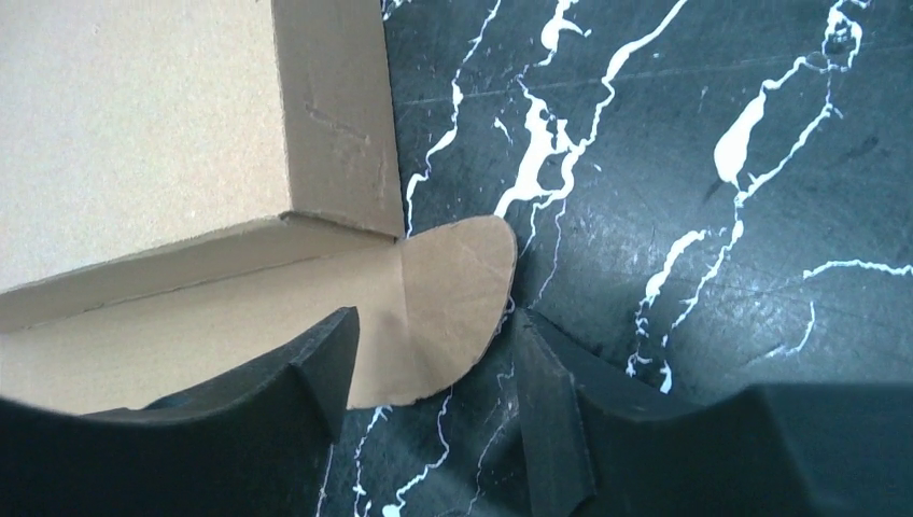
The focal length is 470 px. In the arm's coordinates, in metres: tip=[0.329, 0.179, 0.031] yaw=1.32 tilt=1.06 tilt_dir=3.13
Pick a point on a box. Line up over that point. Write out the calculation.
Box: at (200, 205)
Going straight down, the gripper lands at: (446, 319)
Error right in the image ≈ -0.048 m
Error up in the image ≈ 0.030 m
Image right, in the arm's axes = (cos(yaw), sin(yaw)) = (cos(1.32), sin(1.32)) = (0.248, 0.969)
Image up, in the arm's axes = (-sin(yaw), cos(yaw)) = (-0.969, 0.248)
Move = error right * image right + error up * image up = -0.048 * (0.248, 0.969) + 0.030 * (-0.969, 0.248) = (-0.041, -0.039) m
New position = tip + move = (0.329, 0.179) + (-0.041, -0.039) = (0.288, 0.140) m
Distance to move = sqrt((-0.041)^2 + (-0.039)^2) = 0.057 m
Lined up already (within 0.02 m)? 0.057 >= 0.02, so no
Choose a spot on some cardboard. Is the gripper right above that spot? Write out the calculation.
Cardboard: at (102, 360)
Going straight down, the gripper lands at: (446, 319)
Error right in the image ≈ -0.184 m
Error up in the image ≈ -0.018 m
Image right, in the arm's axes = (cos(yaw), sin(yaw)) = (cos(1.32), sin(1.32)) = (0.248, 0.969)
Image up, in the arm's axes = (-sin(yaw), cos(yaw)) = (-0.969, 0.248)
Move = error right * image right + error up * image up = -0.184 * (0.248, 0.969) + (-0.018) * (-0.969, 0.248) = (-0.028, -0.183) m
New position = tip + move = (0.329, 0.179) + (-0.028, -0.183) = (0.301, -0.004) m
Distance to move = sqrt((-0.028)^2 + (-0.183)^2) = 0.185 m
Lined up (within 0.02 m)? 0.185 >= 0.02, so no
